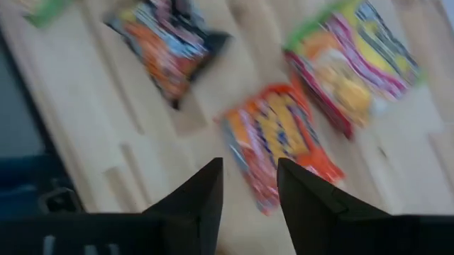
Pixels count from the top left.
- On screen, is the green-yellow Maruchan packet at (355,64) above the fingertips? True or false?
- True.
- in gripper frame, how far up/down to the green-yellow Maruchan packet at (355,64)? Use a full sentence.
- The TCP, moving up or down in the gripper frame to center on the green-yellow Maruchan packet at (355,64), needs to go 34 mm up.
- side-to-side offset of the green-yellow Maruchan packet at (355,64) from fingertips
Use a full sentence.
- Laterally, the green-yellow Maruchan packet at (355,64) lies away from the gripper tips by 121 mm right.
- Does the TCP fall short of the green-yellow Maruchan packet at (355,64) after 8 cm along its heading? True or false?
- True
